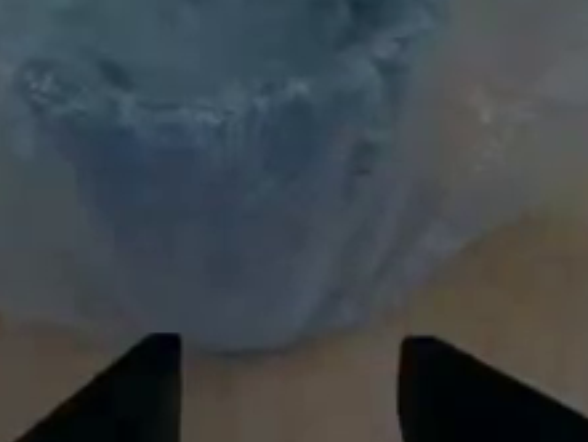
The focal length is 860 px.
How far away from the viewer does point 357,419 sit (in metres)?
0.22

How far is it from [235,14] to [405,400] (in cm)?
10.3

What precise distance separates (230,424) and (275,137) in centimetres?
9.3

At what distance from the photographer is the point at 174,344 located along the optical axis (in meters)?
0.10

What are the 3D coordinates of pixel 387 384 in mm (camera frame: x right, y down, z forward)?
(23, 42, 225)

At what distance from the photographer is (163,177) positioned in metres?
0.16

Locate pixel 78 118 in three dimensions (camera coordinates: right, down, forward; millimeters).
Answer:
(-39, -18, 151)

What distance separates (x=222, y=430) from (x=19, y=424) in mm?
54

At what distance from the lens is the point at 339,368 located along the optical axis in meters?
0.23

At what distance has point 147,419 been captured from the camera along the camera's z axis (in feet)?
0.26

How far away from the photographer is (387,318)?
23.7cm

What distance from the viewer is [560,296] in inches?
9.42

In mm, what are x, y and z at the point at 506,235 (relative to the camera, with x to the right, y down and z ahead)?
(60, 4, 252)

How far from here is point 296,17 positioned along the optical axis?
0.597 feet

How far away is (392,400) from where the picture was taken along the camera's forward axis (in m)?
0.22
